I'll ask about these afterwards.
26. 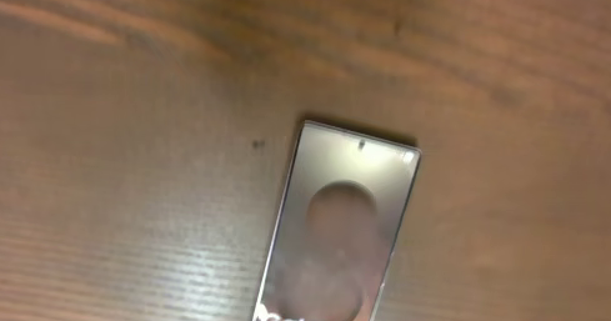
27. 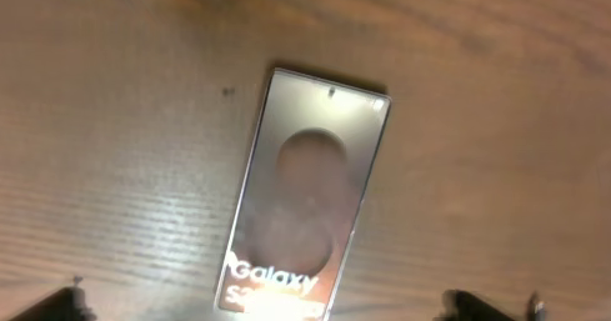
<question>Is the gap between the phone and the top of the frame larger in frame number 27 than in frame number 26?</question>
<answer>No.</answer>
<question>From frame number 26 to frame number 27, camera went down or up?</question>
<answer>Down.</answer>
